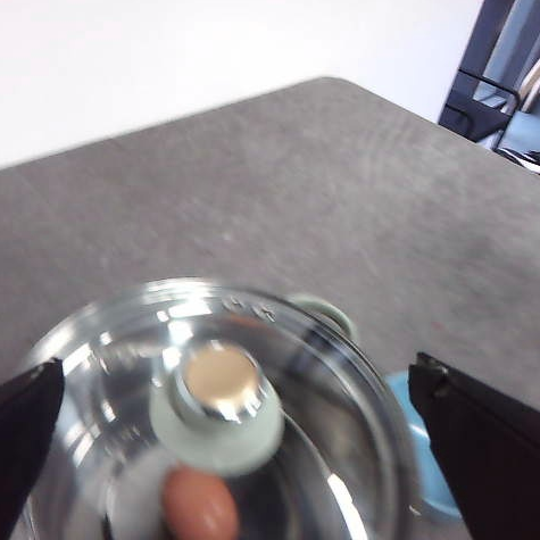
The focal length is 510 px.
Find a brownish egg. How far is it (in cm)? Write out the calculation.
Pixel: (200, 507)
Endpoints: (163, 503), (234, 503)
Apparent size = 234 - 163 = 71 px
Real size ≈ 4.5 cm
Depth = focal length · real size / apparent size = 510 · 4.5 / 71 = 32.3 cm
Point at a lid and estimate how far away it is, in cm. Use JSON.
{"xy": [322, 448], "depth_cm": 37.8}
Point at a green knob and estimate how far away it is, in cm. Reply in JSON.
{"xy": [215, 403], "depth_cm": 25.2}
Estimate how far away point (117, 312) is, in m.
0.35
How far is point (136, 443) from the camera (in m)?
0.38
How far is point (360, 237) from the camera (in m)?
0.68
